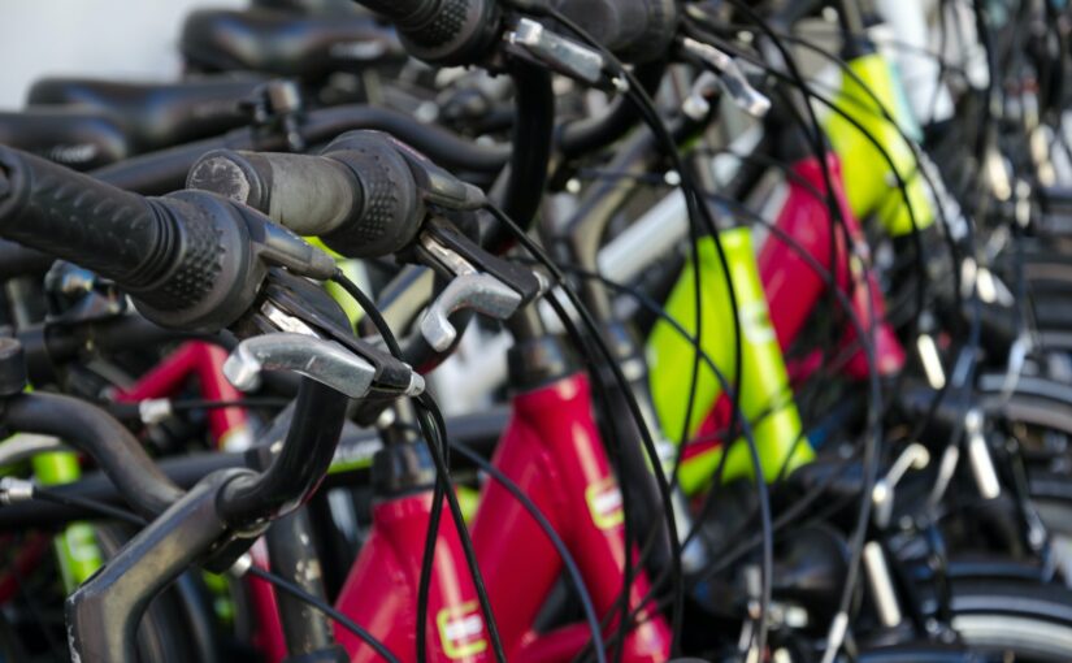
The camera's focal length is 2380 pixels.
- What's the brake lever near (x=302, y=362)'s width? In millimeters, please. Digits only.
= 17
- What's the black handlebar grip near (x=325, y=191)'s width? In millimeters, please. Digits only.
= 54
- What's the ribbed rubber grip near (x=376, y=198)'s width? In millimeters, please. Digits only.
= 52
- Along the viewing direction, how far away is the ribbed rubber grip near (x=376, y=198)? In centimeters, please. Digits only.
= 116.5
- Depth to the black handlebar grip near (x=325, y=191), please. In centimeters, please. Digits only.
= 113.8
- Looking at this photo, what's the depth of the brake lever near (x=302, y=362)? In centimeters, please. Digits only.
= 106.5
